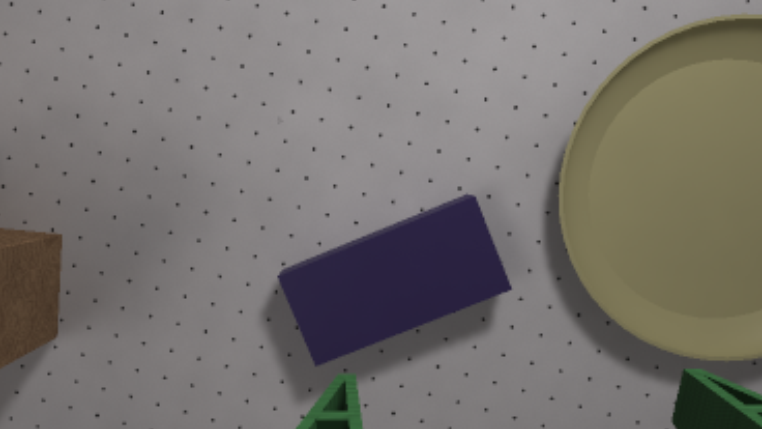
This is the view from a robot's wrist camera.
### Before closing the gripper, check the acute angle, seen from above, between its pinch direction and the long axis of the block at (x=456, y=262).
Around 22°.

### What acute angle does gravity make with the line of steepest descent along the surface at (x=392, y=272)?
Around 90°.

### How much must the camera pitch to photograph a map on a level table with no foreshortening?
Around 4°.

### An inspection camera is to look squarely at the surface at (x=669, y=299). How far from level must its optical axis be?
Around 89°.

